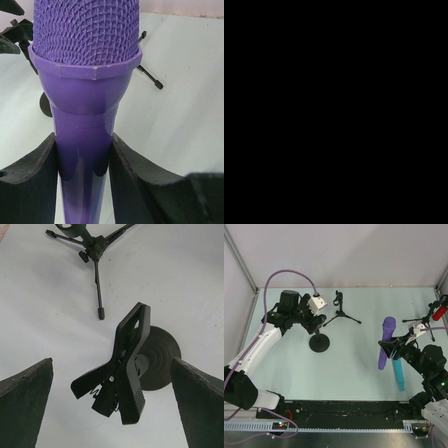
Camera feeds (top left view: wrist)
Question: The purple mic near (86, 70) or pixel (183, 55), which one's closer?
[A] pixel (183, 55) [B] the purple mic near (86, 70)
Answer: B

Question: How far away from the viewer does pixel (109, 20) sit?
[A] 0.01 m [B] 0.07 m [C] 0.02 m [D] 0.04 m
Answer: B

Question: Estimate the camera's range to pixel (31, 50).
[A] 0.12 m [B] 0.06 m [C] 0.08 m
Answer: C

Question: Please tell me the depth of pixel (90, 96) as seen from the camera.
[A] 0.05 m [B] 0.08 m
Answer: B

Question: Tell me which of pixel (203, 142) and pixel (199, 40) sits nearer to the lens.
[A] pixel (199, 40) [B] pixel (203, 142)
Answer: B

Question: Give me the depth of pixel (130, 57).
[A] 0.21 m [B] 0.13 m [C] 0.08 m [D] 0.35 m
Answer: C

